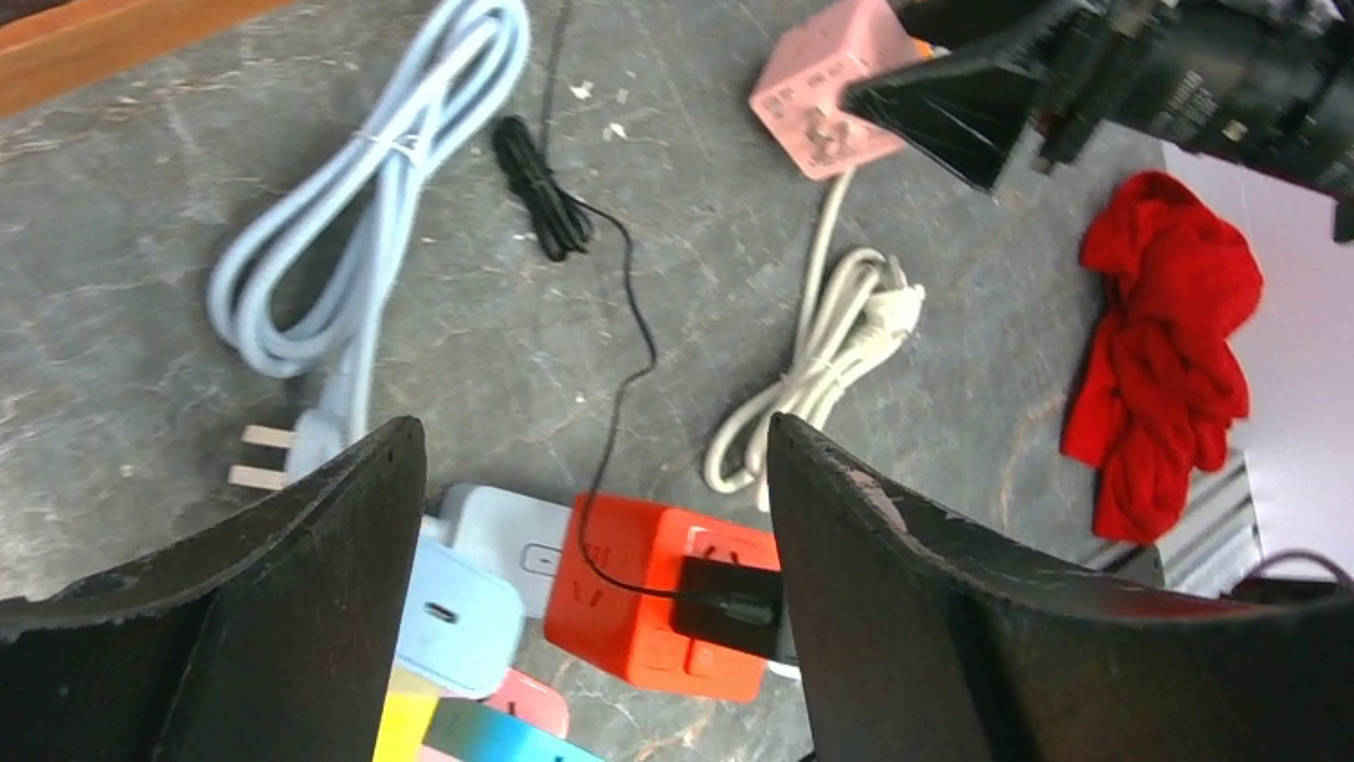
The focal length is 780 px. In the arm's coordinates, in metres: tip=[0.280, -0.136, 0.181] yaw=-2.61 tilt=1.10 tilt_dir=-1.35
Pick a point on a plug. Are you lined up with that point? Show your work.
Plug: pixel (323, 433)
Going straight down, the gripper lands at: (363, 433)
Offset right in the image ≈ -0.022 m
Offset up in the image ≈ 0.000 m
Image right, in the arm's axes = (cos(yaw), sin(yaw)) = (cos(-2.61), sin(-2.61)) = (-0.862, -0.507)
Image up, in the arm's axes = (-sin(yaw), cos(yaw)) = (0.507, -0.862)
Move = offset right × image right + offset up × image up = -0.022 × (-0.862, -0.507) + 0.000 × (0.507, -0.862) = (0.019, 0.011) m
Target = tip + move = (0.280, -0.136) + (0.019, 0.011) = (0.299, -0.125) m
Length of the move = √(0.019² + 0.011²) = 0.022 m
Lined up (within 0.02 m)? 0.022 ≥ 0.02, so no
